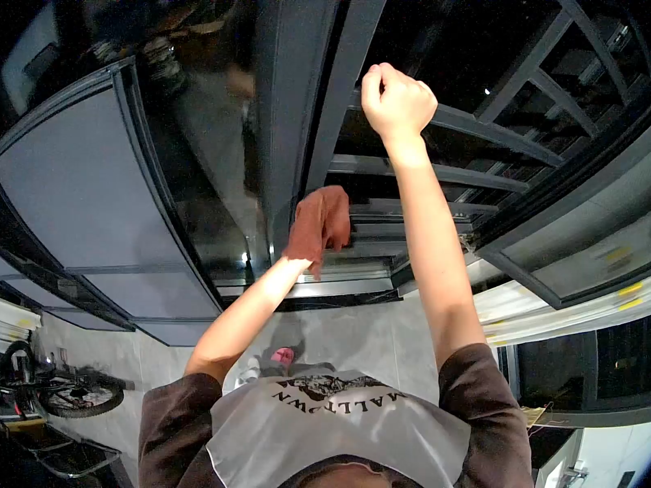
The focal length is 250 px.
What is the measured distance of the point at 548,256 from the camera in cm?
56.8

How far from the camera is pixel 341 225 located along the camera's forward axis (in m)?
0.42

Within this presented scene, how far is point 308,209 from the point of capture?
1.079 ft

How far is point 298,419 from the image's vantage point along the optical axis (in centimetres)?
20.4

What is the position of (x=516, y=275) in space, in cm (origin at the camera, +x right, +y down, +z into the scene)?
(65.1, 10.2, 66.3)

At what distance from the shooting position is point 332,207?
0.39m

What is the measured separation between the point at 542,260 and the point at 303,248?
78.5cm

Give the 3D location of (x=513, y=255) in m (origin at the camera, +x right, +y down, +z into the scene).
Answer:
(0.585, 0.032, 0.616)

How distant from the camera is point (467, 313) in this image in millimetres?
244

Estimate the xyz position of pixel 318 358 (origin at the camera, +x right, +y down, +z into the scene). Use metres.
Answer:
(-0.040, 0.595, 1.202)

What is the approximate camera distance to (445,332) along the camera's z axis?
0.798 ft

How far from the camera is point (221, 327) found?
11.86 inches

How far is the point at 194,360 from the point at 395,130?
38.2 cm

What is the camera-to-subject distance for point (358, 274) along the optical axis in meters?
1.21
